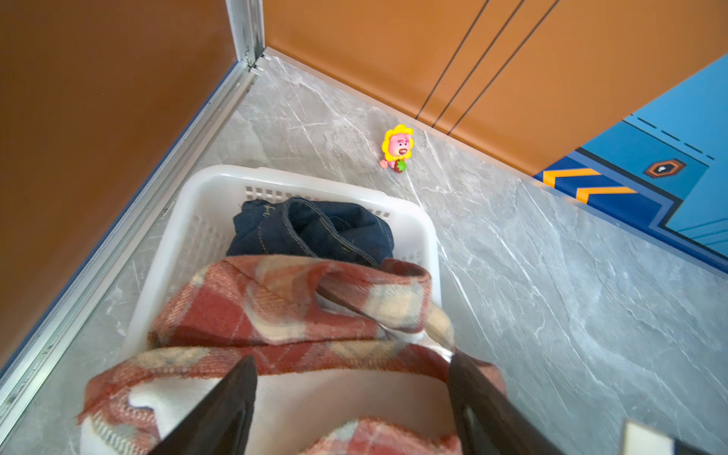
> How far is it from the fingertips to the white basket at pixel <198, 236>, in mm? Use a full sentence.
The distance from the fingertips to the white basket at pixel <198, 236> is 225 mm.
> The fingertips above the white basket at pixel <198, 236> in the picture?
No.
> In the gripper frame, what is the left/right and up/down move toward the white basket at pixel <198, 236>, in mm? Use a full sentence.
To center the white basket at pixel <198, 236> on the tool axis, the gripper moves 152 mm to the left and 36 mm down.
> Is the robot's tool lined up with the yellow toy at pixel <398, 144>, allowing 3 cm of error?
No.
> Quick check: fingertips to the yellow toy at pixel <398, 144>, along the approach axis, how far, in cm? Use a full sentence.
In the pointing direction, the distance still to close between the jaws and the yellow toy at pixel <398, 144> is 33.9 cm.
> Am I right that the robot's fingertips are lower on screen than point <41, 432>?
No.
